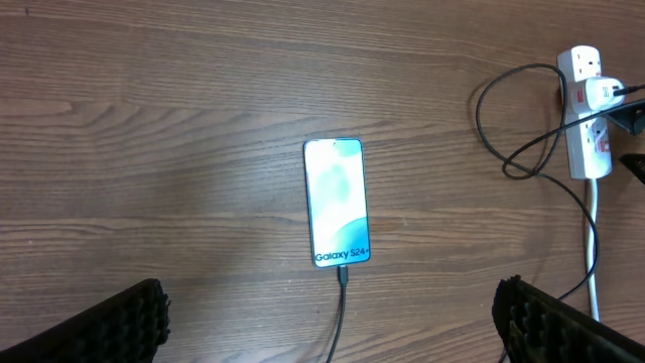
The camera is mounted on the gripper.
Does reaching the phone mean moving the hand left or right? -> Right.
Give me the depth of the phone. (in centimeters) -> 41.1 centimeters.
